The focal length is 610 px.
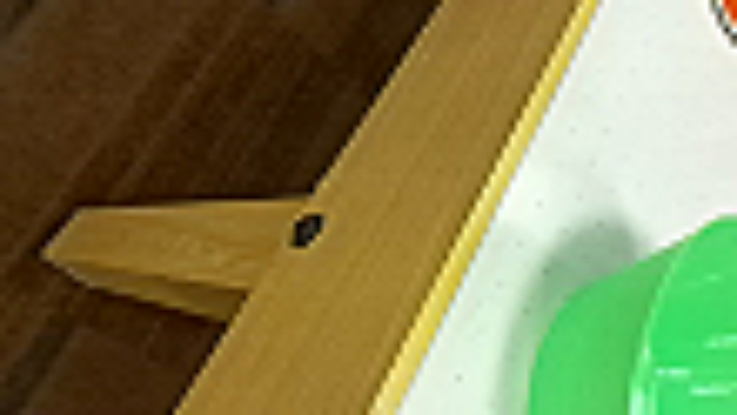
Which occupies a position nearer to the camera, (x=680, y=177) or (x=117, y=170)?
(x=680, y=177)

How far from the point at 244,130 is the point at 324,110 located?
0.552ft

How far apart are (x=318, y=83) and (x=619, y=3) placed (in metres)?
0.826

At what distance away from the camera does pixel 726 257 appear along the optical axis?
32.3 cm

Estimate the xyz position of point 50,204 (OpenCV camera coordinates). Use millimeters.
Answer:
(-446, -4, 902)

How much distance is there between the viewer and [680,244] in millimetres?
263

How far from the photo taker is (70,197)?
0.918 metres

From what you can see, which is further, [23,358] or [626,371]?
[23,358]

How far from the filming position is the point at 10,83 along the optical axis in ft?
2.905

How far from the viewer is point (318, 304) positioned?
0.980 ft

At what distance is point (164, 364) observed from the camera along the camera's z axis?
0.979m

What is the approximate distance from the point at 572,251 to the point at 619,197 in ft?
0.193

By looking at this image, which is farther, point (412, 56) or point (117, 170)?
point (117, 170)

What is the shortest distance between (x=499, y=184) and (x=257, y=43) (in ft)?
2.985

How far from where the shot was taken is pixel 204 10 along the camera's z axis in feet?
3.440

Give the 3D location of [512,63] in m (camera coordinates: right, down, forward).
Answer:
(0.078, -0.078, 0.325)

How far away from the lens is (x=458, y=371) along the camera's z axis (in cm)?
27.9

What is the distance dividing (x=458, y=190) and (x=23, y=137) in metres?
0.803

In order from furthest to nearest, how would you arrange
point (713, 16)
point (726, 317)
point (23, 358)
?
point (23, 358) > point (713, 16) > point (726, 317)

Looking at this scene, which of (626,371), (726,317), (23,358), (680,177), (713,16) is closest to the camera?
(626,371)

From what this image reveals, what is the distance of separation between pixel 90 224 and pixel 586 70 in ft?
2.078

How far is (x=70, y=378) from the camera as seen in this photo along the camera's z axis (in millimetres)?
904

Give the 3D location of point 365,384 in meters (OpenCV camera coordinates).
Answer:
(-0.001, 0.070, 0.238)
